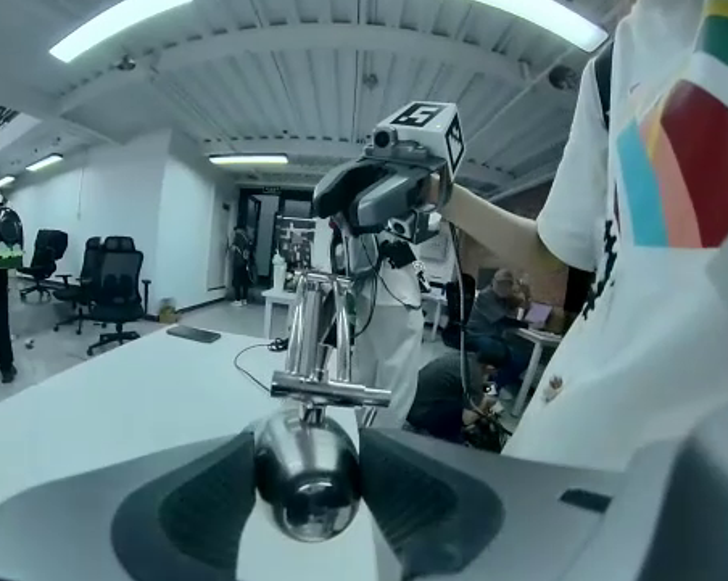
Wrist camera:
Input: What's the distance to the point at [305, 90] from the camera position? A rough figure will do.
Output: 221 cm
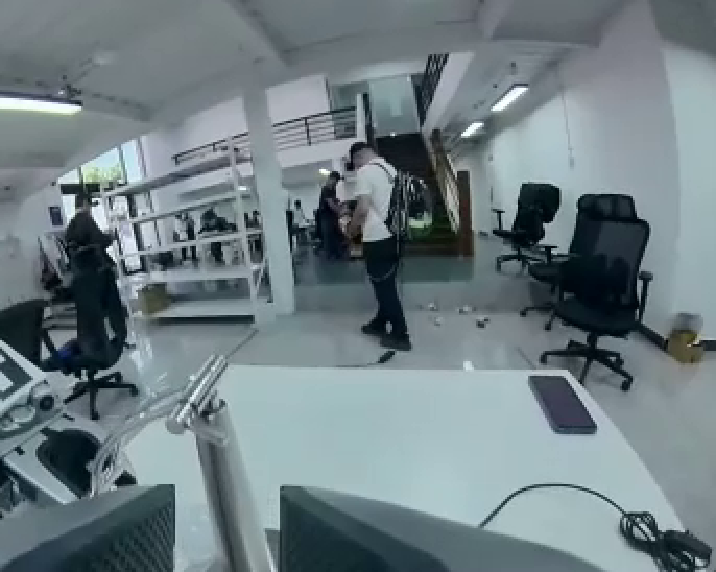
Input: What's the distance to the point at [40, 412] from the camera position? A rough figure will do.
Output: 16 cm
